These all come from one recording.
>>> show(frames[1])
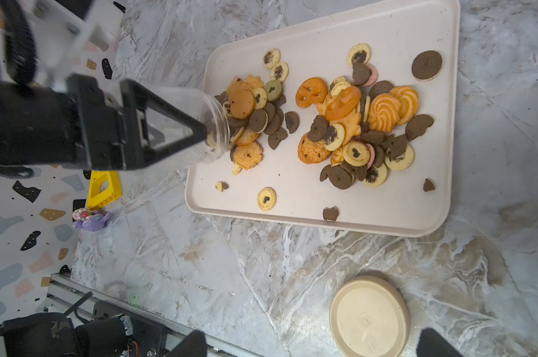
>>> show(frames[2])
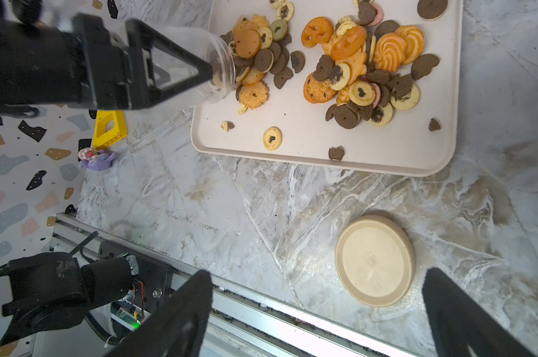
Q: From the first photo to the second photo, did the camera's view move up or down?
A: Down.
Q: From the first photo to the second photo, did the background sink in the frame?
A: No.
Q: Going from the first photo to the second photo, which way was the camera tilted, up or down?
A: Down.
